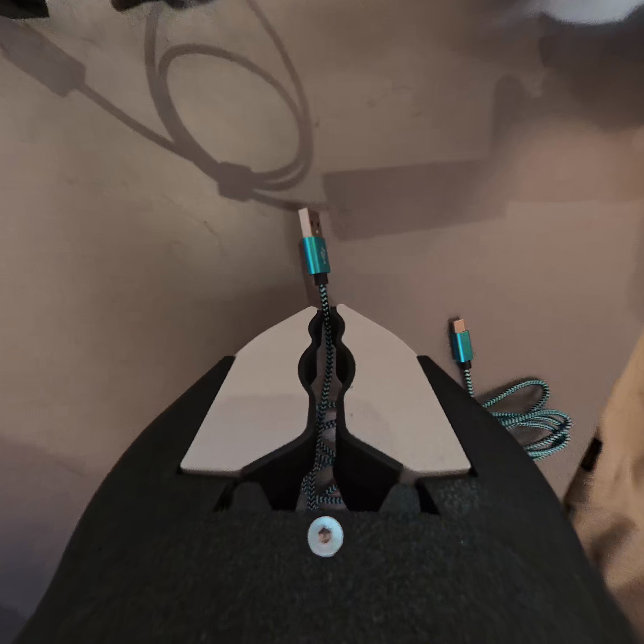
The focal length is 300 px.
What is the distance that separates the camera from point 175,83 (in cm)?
14.0

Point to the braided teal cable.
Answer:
(328,356)

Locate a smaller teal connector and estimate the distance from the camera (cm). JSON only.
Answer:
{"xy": [461, 342], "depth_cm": 16.8}

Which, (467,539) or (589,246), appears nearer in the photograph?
(467,539)

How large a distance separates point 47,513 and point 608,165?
374 millimetres

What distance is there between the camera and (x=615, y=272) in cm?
20.2

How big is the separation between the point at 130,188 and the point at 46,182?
0.031 metres

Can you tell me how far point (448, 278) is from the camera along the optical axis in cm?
17.3

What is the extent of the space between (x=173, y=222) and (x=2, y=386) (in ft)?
0.325

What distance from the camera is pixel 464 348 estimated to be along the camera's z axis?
169 mm

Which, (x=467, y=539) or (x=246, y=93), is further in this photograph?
(x=246, y=93)

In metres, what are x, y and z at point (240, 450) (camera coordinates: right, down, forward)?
(-0.018, 0.029, 0.066)

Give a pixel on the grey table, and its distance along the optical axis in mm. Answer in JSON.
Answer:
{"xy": [92, 283], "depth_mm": 134}

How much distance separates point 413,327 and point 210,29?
175mm

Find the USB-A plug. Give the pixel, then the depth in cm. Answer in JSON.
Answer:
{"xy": [315, 251], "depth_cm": 13.7}

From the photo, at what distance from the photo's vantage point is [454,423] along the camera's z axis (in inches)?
2.81

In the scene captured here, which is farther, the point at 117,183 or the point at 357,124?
the point at 357,124

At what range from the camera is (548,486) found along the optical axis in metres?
0.058

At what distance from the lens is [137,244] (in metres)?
0.137

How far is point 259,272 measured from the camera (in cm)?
15.0

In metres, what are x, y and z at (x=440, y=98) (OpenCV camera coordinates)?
(0.068, -0.126, 0.170)
